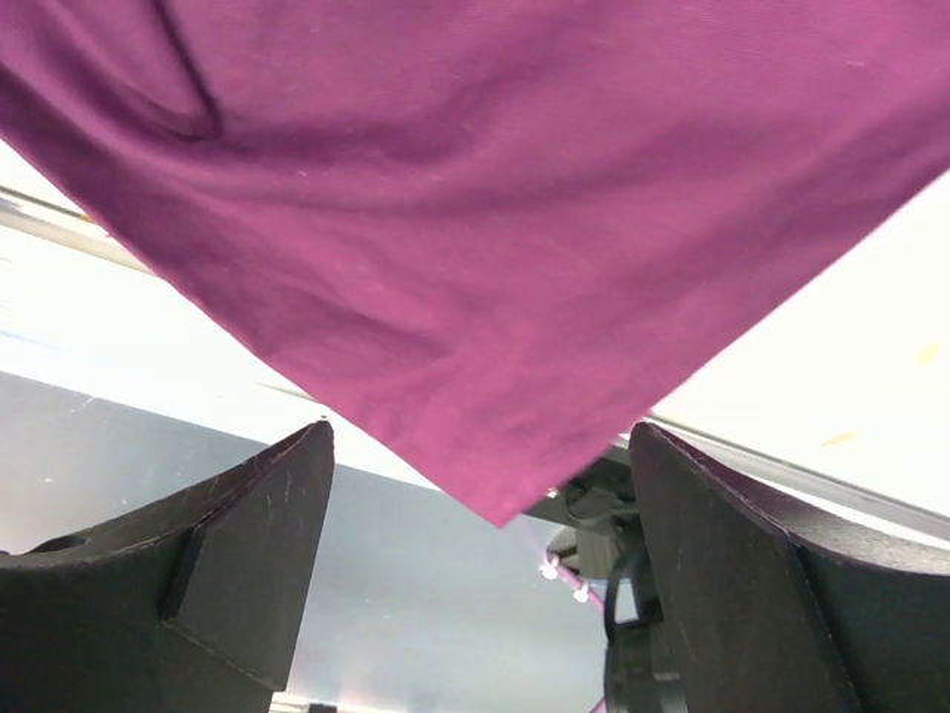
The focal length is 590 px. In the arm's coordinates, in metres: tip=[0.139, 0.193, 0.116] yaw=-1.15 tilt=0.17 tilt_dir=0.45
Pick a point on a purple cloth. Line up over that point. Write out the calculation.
Purple cloth: at (486, 219)
Where the gripper would land: (484, 231)
Gap right in the image ≈ 0.001 m
Gap up in the image ≈ 0.006 m
Image right, in the arm's axes = (cos(yaw), sin(yaw)) = (cos(-1.15), sin(-1.15)) = (0.408, -0.913)
Image up, in the arm's axes = (-sin(yaw), cos(yaw)) = (0.913, 0.408)
Move = gap right · image right + gap up · image up = 0.001 · (0.408, -0.913) + 0.006 · (0.913, 0.408) = (0.006, 0.002) m
Target = tip + move = (0.139, 0.193) + (0.006, 0.002) = (0.145, 0.195) m
Length of the move = √(0.006² + 0.002²) = 0.006 m
Lined up already (within 0.02 m)? 0.006 < 0.02, so yes
